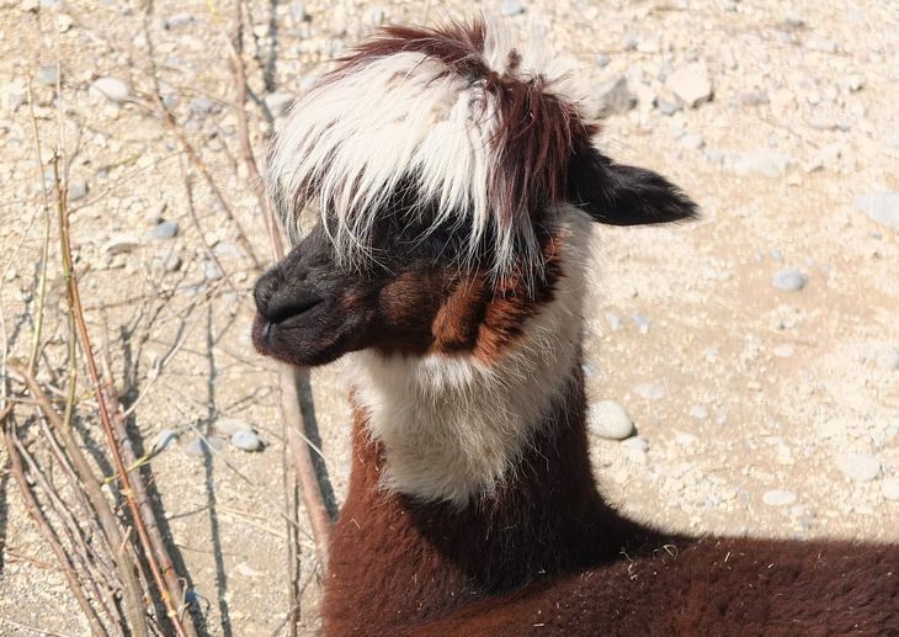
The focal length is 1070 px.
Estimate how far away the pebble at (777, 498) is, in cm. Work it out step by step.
Endpoints: (762, 498), (796, 498)
Real size ~ 16.0 cm
Size in pixels = 796 - 762 = 34 px
Distance = focal length * real size / size in pixels = 1070 * 16.0 / 34 = 503.5 cm
